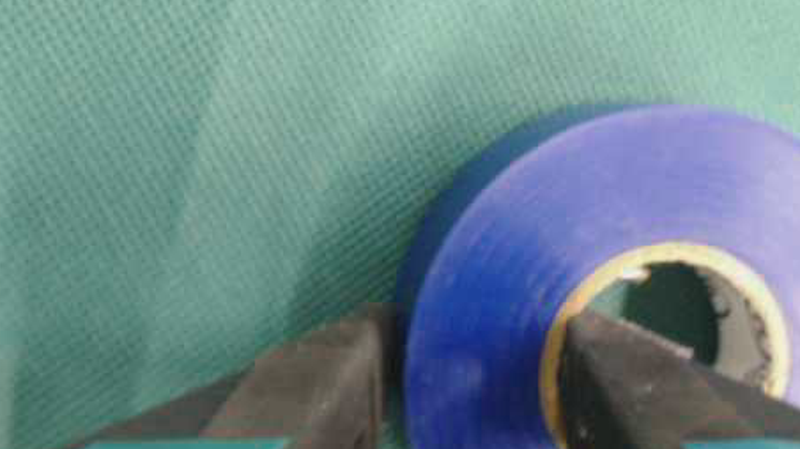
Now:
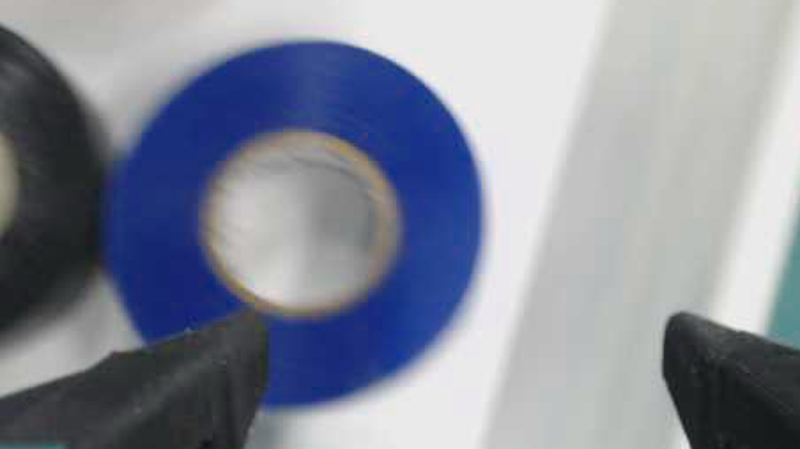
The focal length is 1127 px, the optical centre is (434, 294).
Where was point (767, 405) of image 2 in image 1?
on the gripper
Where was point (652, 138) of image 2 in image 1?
out of view
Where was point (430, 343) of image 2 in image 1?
out of view
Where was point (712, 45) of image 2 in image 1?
out of view
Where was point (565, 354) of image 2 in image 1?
out of view
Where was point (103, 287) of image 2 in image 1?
out of view
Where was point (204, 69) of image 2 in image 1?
out of view
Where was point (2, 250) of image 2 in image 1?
out of view
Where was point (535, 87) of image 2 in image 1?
out of view
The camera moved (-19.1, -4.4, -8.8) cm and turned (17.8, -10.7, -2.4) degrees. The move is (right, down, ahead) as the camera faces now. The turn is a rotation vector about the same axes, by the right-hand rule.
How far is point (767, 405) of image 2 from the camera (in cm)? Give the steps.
Match in image 1: it moves with the camera, so can't triangulate
Depth by eye ≈ 12.5 cm
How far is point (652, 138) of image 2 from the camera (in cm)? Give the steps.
Match in image 1: out of view, so can't triangulate
Depth by eye ≈ 23.4 cm
